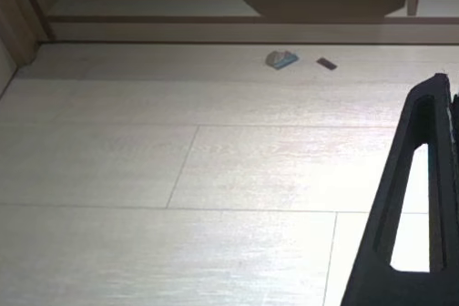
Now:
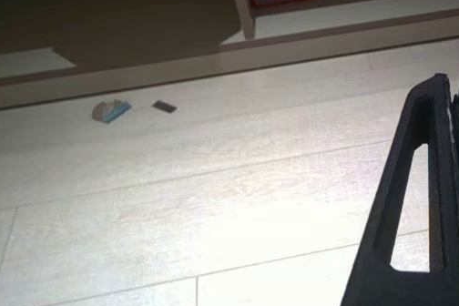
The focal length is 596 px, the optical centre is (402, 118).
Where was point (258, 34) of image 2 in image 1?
[418, 12]
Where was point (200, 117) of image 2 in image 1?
[356, 78]
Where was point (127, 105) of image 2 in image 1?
[295, 56]
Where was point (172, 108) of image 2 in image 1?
[333, 66]
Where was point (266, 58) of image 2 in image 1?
[422, 36]
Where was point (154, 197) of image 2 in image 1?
[309, 139]
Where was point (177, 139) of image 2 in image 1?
[334, 94]
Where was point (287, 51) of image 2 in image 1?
[442, 32]
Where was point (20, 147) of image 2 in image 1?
[206, 77]
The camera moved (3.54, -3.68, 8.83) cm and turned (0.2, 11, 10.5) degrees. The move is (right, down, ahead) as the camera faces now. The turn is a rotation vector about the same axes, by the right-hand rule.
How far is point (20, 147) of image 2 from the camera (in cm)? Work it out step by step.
Same point in image 1: (206, 77)
Lens distortion: too large to triangulate
Depth by eye ≈ 102.9 cm
